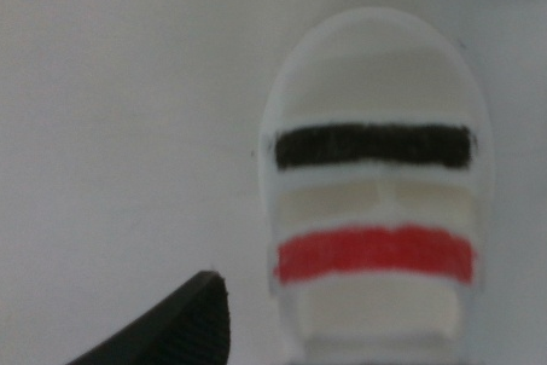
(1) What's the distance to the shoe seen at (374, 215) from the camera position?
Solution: 10 cm
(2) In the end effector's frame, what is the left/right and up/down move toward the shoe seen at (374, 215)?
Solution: 0 cm to the left and 3 cm up
